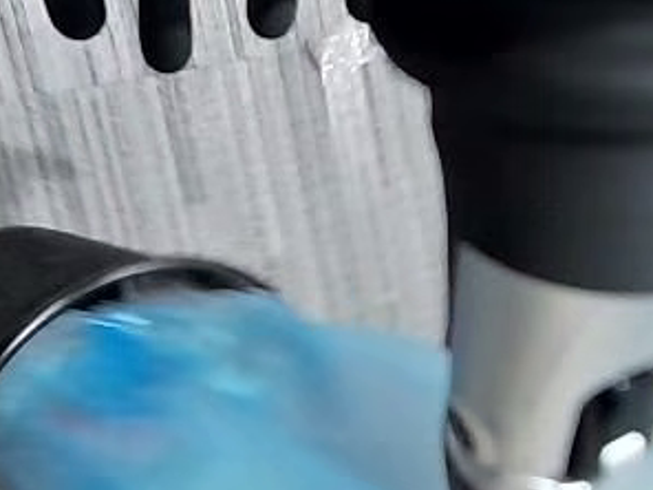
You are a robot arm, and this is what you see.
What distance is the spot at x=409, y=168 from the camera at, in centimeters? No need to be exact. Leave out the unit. 72
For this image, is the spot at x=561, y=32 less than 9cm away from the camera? yes
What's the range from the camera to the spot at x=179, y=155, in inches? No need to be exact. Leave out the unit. 22
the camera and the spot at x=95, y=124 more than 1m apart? no
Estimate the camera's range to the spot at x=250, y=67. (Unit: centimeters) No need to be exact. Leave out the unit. 59
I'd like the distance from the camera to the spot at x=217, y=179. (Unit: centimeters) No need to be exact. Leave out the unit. 58
